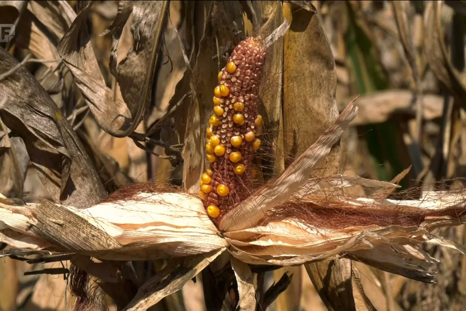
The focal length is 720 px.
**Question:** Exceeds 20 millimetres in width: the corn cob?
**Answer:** Yes

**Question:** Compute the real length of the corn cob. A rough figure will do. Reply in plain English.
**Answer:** About 160 millimetres.

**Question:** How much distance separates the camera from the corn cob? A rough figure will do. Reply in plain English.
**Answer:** 627 millimetres or so.

